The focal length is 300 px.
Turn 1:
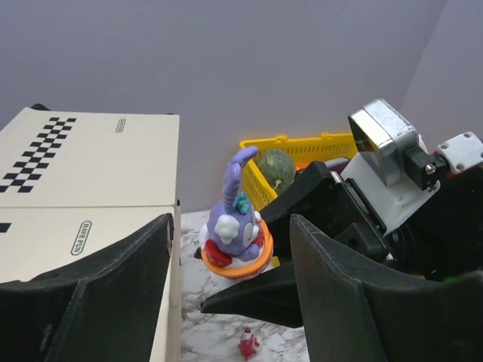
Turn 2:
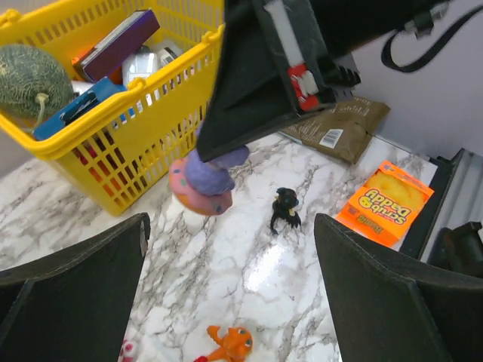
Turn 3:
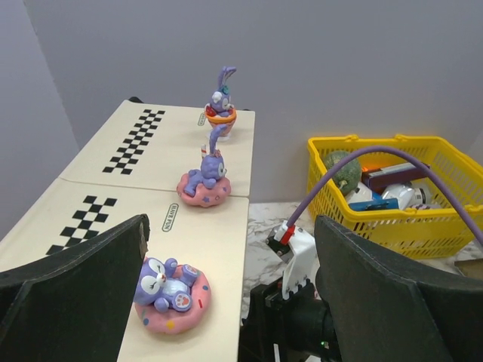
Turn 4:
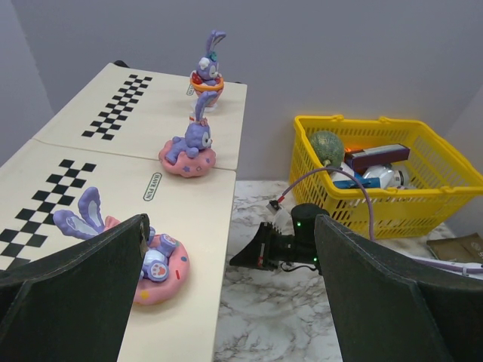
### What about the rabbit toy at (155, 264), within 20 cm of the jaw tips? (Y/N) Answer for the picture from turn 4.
Y

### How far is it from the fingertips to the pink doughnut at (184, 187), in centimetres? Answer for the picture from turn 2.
8.9 cm

